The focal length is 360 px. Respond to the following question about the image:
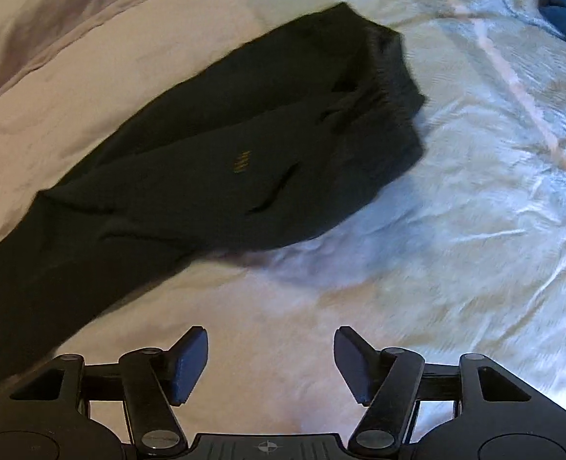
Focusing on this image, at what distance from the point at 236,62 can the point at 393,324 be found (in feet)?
1.098

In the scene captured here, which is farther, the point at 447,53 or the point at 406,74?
the point at 447,53

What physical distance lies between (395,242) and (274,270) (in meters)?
0.106

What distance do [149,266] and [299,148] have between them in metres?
0.167

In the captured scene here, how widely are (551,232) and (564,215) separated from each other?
31 millimetres

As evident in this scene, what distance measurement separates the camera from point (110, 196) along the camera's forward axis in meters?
0.345

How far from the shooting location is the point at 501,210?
0.293m

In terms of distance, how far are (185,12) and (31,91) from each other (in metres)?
0.279

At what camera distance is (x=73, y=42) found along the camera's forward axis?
476mm

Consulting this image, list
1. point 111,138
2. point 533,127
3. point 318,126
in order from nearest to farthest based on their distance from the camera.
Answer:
point 318,126 → point 533,127 → point 111,138

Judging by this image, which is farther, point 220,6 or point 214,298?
point 220,6

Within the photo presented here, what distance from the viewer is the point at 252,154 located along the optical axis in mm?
299

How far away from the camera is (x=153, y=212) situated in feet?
1.037

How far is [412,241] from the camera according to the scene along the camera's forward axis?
0.983 ft

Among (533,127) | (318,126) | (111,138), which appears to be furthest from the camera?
(111,138)

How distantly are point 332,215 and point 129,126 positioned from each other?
28.4cm

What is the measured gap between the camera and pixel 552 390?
234 mm

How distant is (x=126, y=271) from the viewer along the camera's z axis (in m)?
0.315

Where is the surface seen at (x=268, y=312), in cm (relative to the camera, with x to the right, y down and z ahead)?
(-1.2, 6.9, 30.1)

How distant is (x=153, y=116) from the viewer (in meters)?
0.388

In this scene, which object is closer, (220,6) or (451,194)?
(451,194)

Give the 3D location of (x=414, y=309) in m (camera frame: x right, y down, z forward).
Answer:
(0.109, 0.065, 0.283)

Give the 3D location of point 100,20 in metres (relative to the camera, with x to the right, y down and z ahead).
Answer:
(-0.296, -0.350, 0.475)
